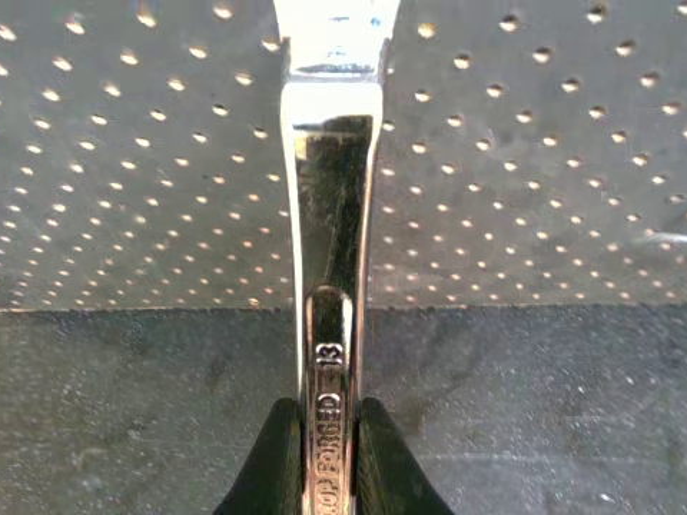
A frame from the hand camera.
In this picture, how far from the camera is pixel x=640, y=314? 11.8 in or so.
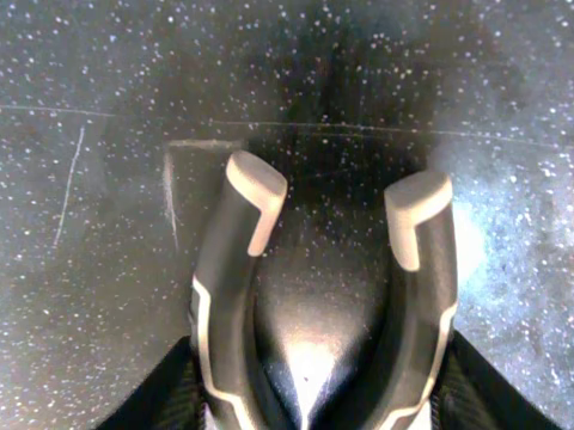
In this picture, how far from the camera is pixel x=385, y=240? 3.4 in or so.
